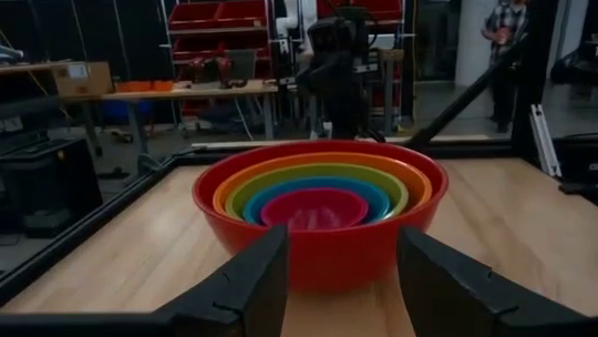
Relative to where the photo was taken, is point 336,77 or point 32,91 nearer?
point 336,77

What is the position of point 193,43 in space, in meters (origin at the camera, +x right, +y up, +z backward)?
(-1.203, 1.421, -4.206)

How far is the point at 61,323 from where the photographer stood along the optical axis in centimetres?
3.5

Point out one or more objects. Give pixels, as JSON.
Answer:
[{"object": "person", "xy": [511, 19]}]

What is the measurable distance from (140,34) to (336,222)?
184.26 inches

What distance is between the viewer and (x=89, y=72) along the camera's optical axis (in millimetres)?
3001

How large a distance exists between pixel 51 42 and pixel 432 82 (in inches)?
189.74

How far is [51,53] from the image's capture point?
174.32 inches

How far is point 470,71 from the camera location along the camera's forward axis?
15.611ft

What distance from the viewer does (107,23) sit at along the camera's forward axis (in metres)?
4.351

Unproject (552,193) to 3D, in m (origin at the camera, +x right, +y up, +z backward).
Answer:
(0.401, -0.039, -0.542)

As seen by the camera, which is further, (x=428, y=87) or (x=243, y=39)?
(x=428, y=87)

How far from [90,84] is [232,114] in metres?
1.270

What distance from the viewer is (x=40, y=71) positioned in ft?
11.077

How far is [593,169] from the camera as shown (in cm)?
74.3

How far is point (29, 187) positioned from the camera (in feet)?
7.956

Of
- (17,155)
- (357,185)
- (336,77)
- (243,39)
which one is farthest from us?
(243,39)

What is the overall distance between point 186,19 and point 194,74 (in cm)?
127.5
